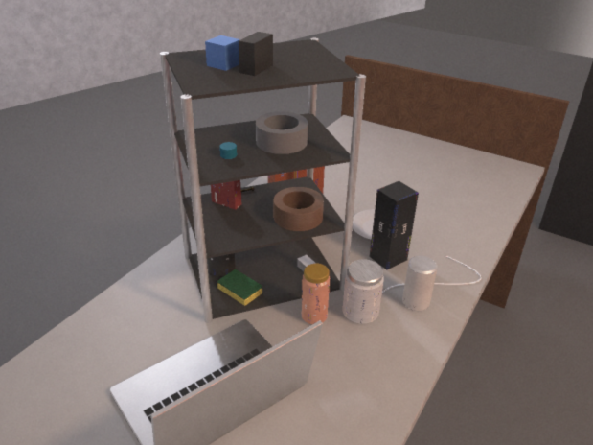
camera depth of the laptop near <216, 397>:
0.92 metres
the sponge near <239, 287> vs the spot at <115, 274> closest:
The sponge near <239, 287>
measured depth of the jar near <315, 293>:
1.22 metres
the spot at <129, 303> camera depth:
1.33 metres
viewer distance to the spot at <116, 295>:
1.35 metres
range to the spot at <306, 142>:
1.21 metres
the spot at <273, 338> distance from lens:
1.25 metres
